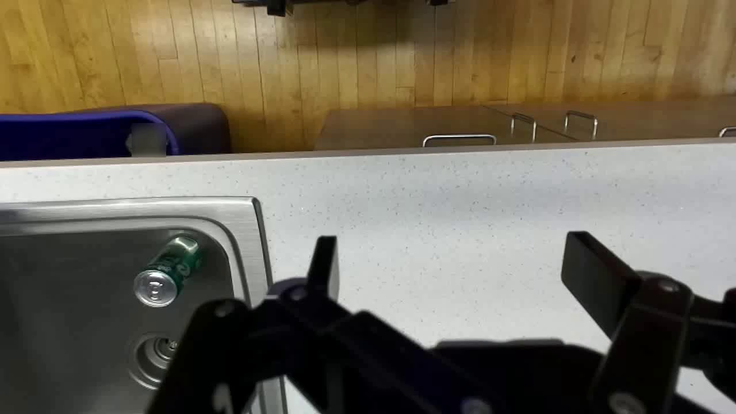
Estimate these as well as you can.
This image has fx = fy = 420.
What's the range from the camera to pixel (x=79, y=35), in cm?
About 126.0 cm

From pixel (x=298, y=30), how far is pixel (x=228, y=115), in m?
About 0.348 m

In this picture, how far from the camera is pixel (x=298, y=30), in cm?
About 126.4 cm

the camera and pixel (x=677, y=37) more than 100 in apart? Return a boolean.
False

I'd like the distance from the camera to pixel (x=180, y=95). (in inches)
About 52.3 in

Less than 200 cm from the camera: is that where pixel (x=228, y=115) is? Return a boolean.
True

